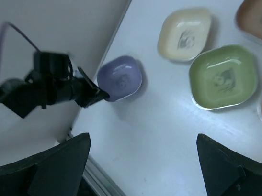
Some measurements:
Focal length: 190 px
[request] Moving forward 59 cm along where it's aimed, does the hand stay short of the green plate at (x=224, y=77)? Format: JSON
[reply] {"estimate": false}
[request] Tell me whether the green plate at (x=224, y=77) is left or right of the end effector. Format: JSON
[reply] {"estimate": "right"}
